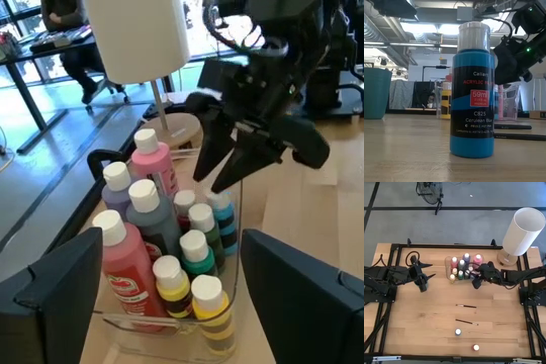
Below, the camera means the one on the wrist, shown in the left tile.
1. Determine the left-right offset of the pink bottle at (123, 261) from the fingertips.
2.6 centimeters to the left
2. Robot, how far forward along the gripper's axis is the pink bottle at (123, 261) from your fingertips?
16.5 centimeters
